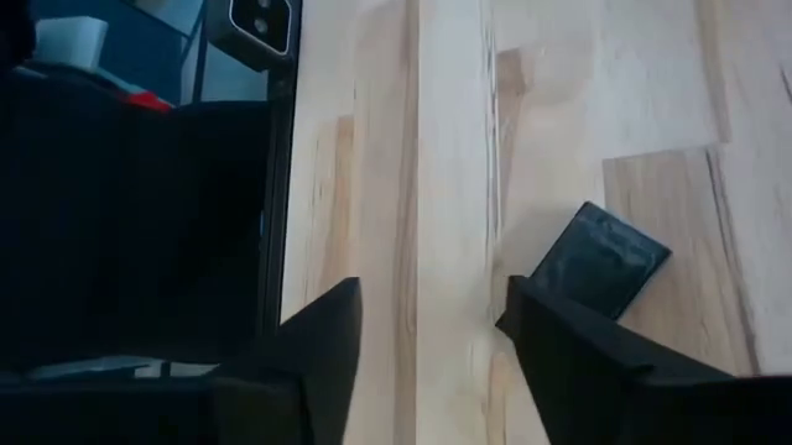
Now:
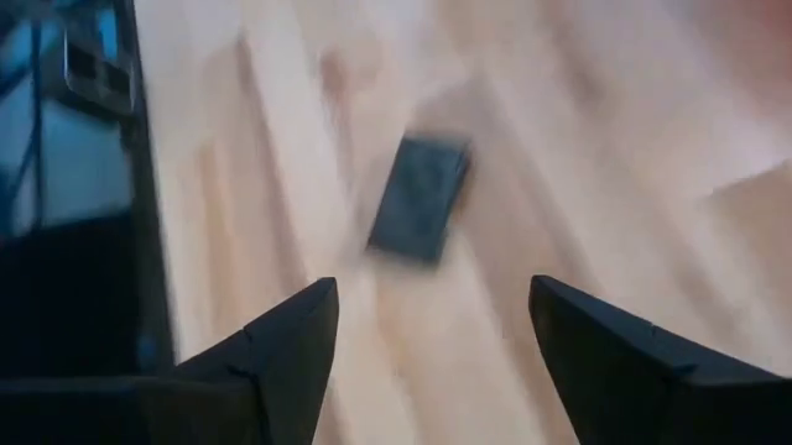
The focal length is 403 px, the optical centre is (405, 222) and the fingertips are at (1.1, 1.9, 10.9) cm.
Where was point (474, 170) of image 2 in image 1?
[662, 275]
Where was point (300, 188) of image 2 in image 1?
[437, 207]
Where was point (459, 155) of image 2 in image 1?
[655, 257]
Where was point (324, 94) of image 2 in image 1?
[494, 99]
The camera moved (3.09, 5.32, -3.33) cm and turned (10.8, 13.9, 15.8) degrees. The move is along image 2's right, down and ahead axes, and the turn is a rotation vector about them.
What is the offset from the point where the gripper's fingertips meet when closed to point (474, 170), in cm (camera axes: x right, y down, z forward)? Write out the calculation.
In image 1: (662, 275)
Lens distortion: small
Without the rotation = (662, 275) rotated by (-10.8, -13.9, -15.8) degrees = (560, 289)
Parallax in y = 289 − 170 = 119 px
Pixels from centre = 289 − 222 = 67 px
Depth = (focal length × move down − pixels from centre × move ahead) / parallax = (403 × 5.32 − 67 × (-3.33)) / 119 = (2143.96 − (-223.11)) / 119 = 2367.07 / 119 = 19.9 cm
Right of the camera = (x − centre x) × depth / focal length = (474 − 405) × 19.9 / 403 = 3.4 cm
Down from the camera = (y − centre y) × depth / focal length = (170 − 222) × 19.9 / 403 = -2.6 cm
From the fingertips = (right, down, depth) − fingertips = (3.4, -2.6, 19.9) − (1.1, 1.9, 10.9) = (2.3, -4.5, 9.0) cm
If I closed now, would that point be between the fingertips? no
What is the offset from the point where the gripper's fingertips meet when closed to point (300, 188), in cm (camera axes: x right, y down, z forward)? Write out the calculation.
In image 1: (437, 207)
Lens distortion: small
Without the rotation = (437, 207) rotated by (-10.8, -13.9, -15.8) degrees = (345, 288)
Parallax in y = 288 − 188 = 100 px
Pixels from centre = 288 − 222 = 66 px
Depth = (focal length × move down − pixels from centre × move ahead) / parallax = (403 × 5.32 − 66 × (-3.33)) / 100 = (2143.96 − (-219.78)) / 100 = 2363.74 / 100 = 23.6 cm
Right of the camera = (x − centre x) × depth / focal length = (300 − 405) × 23.6 / 403 = -6.1 cm
Down from the camera = (y − centre y) × depth / focal length = (188 − 222) × 23.6 / 403 = -2.0 cm
From the fingertips = (right, down, depth) − fingertips = (-6.1, -2.0, 23.6) − (1.1, 1.9, 10.9) = (-7.2, -3.9, 12.7) cm
If I closed now, would that point be between the fingertips? no
